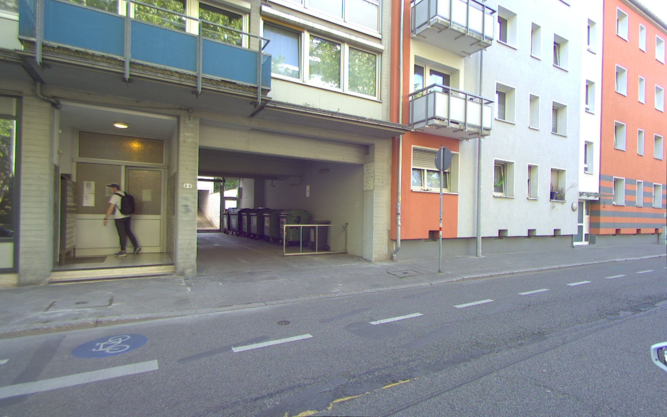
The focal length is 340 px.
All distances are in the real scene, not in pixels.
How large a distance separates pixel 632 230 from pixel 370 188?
18.2m

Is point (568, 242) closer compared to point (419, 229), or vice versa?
point (419, 229)

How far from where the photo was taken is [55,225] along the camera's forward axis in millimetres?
6918

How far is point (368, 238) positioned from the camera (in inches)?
401

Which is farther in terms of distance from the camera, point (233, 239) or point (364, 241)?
point (233, 239)

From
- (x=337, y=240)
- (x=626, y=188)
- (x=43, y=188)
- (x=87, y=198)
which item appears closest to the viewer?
(x=43, y=188)

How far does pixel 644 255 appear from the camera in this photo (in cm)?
1374

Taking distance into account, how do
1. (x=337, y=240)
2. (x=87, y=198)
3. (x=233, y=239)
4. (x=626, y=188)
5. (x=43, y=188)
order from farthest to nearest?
(x=626, y=188)
(x=233, y=239)
(x=337, y=240)
(x=87, y=198)
(x=43, y=188)

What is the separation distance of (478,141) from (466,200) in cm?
199

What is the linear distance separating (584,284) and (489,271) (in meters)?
2.03

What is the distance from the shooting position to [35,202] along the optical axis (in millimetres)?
6225

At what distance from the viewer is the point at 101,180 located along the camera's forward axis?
28.8 feet

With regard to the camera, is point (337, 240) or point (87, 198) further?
point (337, 240)

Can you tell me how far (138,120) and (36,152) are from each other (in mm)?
2106

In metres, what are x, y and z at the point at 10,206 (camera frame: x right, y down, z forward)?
(-5.87, -0.07, 6.18)

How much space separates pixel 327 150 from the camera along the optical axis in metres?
9.93

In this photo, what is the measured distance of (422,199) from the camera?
35.5 ft

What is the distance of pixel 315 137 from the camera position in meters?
9.72

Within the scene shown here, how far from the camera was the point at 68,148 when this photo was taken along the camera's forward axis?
8.36 meters

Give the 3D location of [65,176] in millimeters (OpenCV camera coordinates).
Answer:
(-6302, -774, 7969)

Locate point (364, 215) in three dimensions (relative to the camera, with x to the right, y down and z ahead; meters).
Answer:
(0.87, 0.13, 10.35)

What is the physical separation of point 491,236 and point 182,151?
10.9m

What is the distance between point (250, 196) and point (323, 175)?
773 cm
